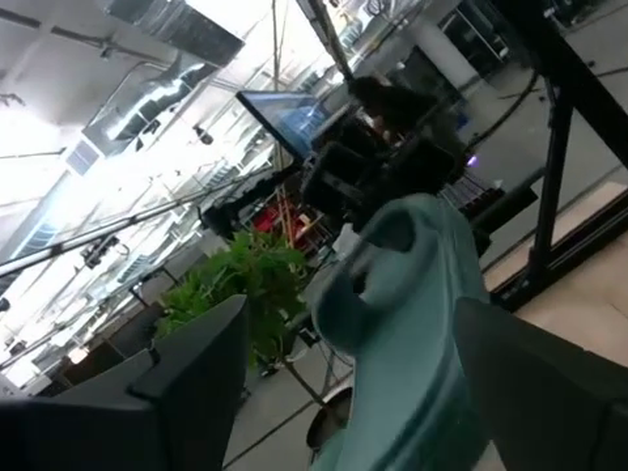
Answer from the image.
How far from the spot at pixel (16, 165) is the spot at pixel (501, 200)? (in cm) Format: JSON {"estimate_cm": 388}
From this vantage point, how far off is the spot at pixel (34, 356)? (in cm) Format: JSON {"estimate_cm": 460}
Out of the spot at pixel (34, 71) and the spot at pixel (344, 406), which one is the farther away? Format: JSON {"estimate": "spot at pixel (34, 71)"}
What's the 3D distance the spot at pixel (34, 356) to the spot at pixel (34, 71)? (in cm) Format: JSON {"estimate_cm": 318}
